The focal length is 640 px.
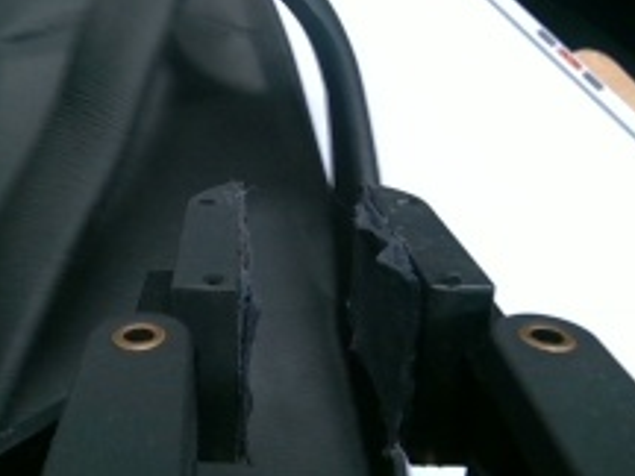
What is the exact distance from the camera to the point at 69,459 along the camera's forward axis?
2.14 inches

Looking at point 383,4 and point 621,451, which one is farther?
point 383,4

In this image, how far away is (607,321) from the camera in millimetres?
211

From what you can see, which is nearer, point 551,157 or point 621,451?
point 621,451

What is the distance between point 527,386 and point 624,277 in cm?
17.3

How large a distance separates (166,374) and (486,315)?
40 millimetres

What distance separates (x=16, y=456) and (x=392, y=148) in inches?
7.29

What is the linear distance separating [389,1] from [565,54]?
0.247 feet

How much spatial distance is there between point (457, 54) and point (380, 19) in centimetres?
3.4

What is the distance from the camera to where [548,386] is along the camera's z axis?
68 millimetres

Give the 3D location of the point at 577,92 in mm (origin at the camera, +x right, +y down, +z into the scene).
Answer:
(103, -58, 268)

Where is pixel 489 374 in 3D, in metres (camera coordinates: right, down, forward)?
(0.019, 0.016, 0.076)

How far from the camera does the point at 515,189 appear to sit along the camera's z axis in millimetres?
233

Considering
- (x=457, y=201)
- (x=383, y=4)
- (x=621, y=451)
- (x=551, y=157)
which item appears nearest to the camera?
(x=621, y=451)

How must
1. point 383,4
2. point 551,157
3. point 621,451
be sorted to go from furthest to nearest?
point 383,4 > point 551,157 > point 621,451

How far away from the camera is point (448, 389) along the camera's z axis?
84 mm

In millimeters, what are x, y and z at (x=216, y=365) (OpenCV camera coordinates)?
(-13, 16, 79)

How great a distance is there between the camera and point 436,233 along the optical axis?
9.3 cm

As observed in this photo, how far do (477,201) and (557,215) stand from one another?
2.9cm

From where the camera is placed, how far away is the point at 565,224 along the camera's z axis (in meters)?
0.230

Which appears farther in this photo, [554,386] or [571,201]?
[571,201]

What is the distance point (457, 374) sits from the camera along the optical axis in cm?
8.3

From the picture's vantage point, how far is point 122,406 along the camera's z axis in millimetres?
61
